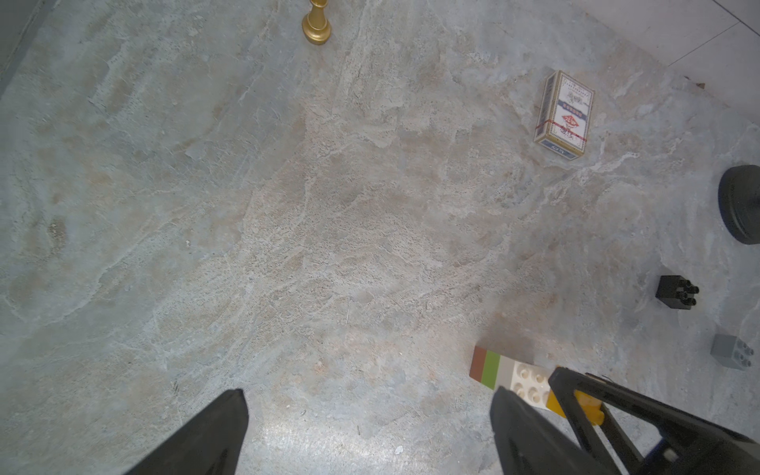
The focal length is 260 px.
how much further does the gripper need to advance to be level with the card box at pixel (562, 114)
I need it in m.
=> 0.286 meters
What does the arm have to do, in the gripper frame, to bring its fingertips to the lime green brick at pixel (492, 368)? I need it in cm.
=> right 11.6 centimeters; down 11.9 centimeters; forward 11.3 centimeters
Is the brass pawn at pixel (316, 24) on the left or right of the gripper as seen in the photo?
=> left
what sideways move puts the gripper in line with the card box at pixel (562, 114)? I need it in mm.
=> right 231 millimeters
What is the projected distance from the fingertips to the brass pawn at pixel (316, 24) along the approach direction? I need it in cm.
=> 26.3 centimeters
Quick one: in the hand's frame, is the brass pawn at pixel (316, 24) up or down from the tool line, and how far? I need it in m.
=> up 0.155 meters
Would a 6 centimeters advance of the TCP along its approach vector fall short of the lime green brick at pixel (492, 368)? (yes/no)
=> yes
